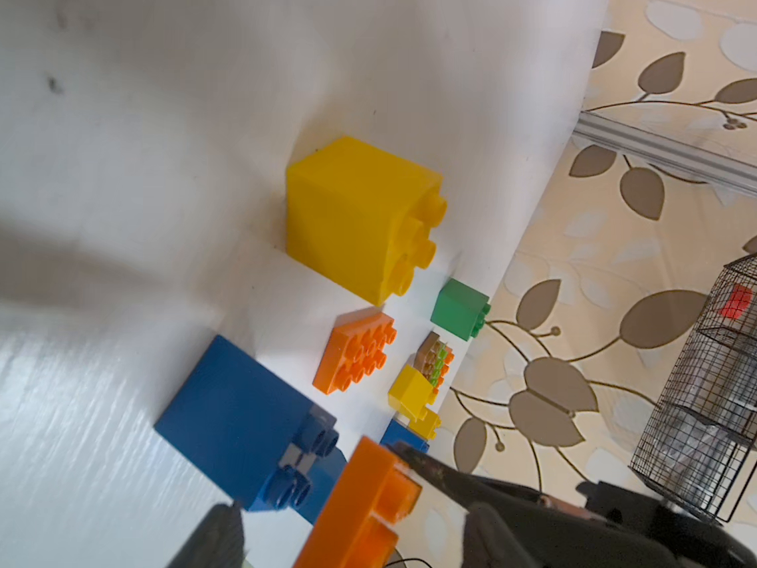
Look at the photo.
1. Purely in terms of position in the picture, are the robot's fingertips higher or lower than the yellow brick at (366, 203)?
lower
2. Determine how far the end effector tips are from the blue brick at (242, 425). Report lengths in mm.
47
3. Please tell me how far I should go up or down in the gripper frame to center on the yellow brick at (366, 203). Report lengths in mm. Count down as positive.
-49
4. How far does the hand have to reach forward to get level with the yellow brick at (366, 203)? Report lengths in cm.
5.7
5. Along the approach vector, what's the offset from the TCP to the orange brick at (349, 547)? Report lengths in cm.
1.5
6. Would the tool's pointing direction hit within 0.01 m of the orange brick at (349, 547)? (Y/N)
N
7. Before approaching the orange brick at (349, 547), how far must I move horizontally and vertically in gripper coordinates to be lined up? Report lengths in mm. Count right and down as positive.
(-2, 30)
